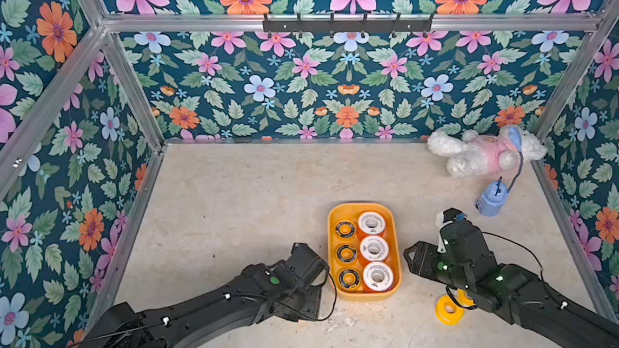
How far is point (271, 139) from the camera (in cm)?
126.1
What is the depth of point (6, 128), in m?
0.703
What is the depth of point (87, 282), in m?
0.938
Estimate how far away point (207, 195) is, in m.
1.116
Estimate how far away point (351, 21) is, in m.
0.935
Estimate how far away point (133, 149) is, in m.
1.150
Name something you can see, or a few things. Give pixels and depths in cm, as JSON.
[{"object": "white plush toy pink shirt", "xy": [468, 154], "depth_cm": 105.7}]
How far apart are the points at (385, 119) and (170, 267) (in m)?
0.726
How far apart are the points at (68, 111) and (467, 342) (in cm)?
100.1
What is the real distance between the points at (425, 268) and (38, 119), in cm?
77.2
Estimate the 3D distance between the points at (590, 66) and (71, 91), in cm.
125.8
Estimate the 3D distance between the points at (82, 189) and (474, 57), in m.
1.025
